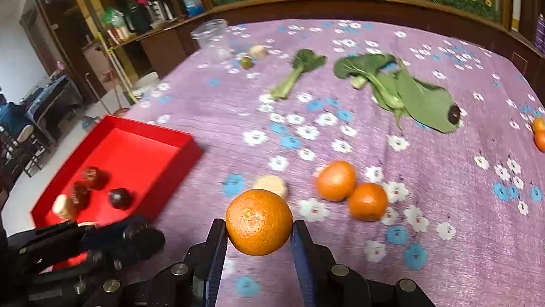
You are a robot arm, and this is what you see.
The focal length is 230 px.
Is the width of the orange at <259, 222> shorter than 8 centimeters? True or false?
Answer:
True
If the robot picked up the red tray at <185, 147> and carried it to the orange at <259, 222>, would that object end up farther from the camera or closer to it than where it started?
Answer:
Closer
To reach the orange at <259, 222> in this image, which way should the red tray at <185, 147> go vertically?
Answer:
Down
